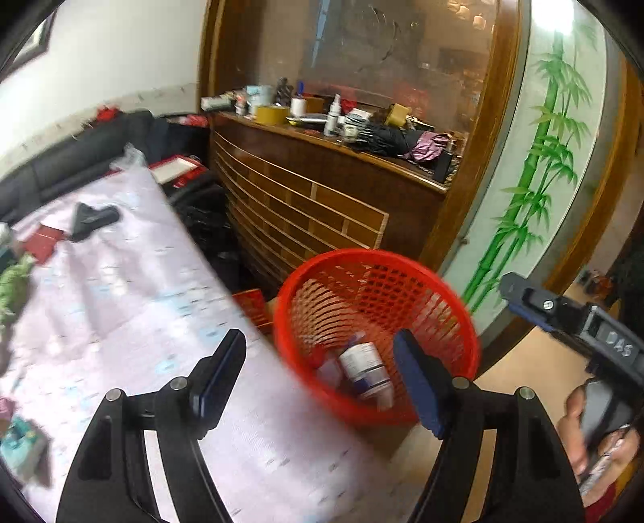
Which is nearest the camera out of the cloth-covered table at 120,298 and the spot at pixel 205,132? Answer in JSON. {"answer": "cloth-covered table at 120,298"}
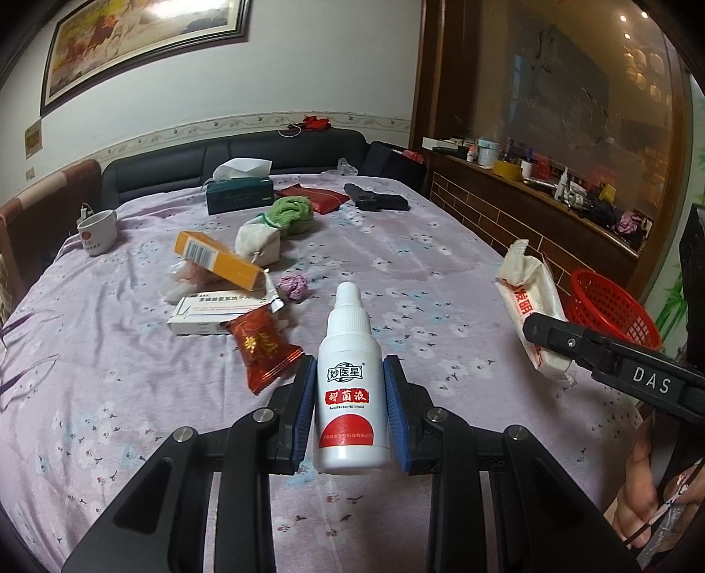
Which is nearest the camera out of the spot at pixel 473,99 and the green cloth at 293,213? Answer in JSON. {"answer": "green cloth at 293,213"}
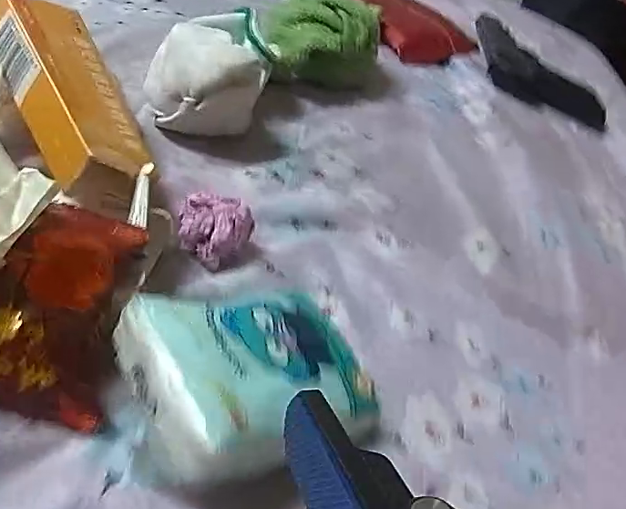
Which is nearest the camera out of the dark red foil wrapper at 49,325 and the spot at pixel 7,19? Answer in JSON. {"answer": "dark red foil wrapper at 49,325"}
